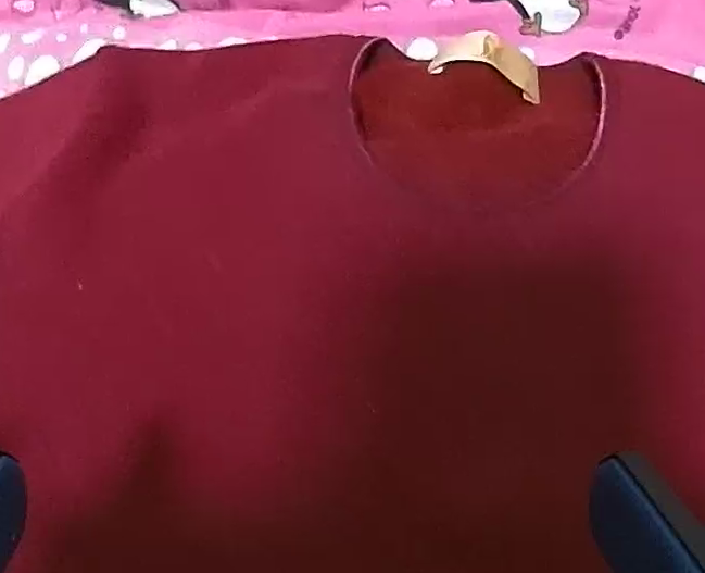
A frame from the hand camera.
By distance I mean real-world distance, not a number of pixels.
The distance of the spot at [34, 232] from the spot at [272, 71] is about 11.3 cm.
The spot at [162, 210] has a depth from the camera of 21.3 cm.
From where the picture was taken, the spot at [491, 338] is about 18.1 cm away.
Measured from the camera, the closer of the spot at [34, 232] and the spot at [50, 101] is the spot at [34, 232].
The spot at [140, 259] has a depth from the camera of 20.0 cm.
